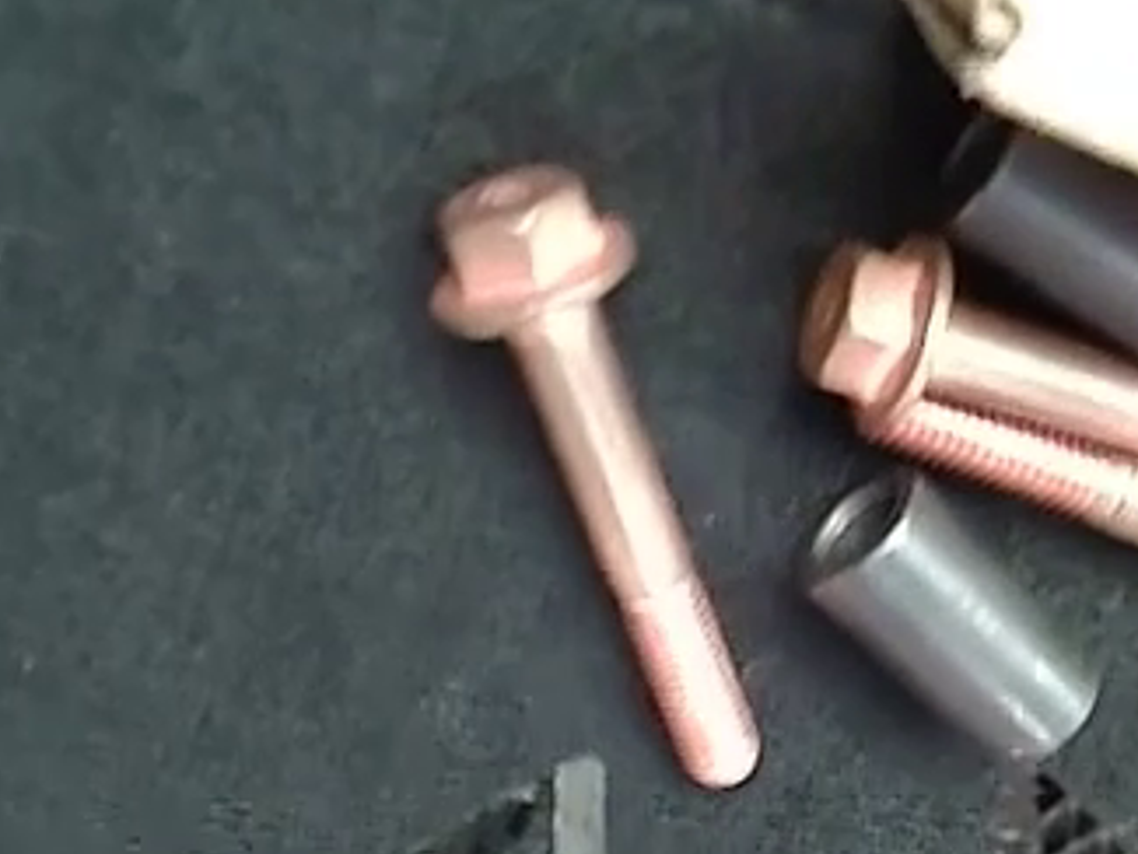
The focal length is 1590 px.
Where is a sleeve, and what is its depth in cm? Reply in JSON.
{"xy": [954, 610], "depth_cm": 16.8}
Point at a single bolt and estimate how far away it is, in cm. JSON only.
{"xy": [600, 470], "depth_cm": 16.2}
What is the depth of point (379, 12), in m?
0.145
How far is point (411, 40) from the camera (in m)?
0.147
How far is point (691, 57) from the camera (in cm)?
14.8
